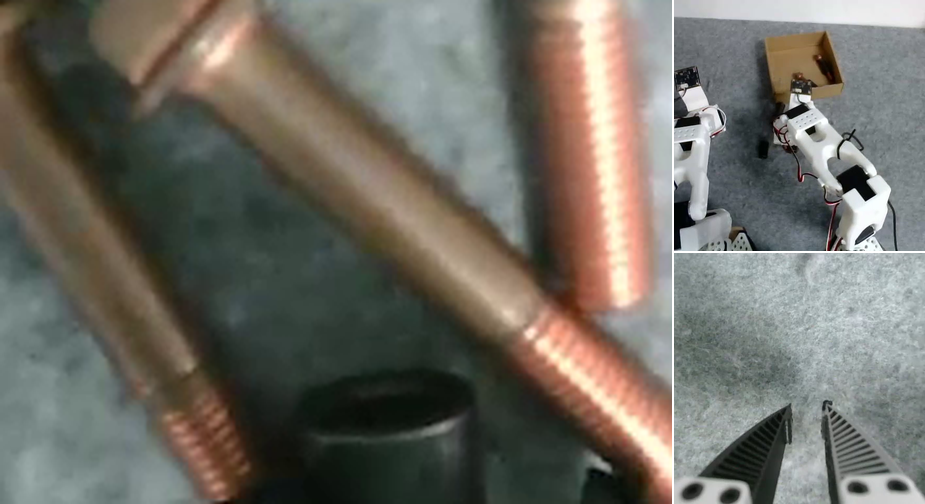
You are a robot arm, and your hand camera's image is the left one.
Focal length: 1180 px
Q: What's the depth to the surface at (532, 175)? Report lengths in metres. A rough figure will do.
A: The surface at (532, 175) has a depth from the camera of 0.11 m.
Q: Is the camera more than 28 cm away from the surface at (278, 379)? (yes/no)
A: No.
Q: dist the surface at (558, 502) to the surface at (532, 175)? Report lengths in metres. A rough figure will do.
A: The direct distance between the surface at (558, 502) and the surface at (532, 175) works out to 0.04 m.
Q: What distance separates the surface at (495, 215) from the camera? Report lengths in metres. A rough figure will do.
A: Measured from the camera, the surface at (495, 215) is 0.11 m away.
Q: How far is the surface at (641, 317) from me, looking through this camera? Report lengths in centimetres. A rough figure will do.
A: The camera is separated from the surface at (641, 317) by 12 cm.
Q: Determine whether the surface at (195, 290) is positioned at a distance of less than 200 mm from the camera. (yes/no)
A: Yes.
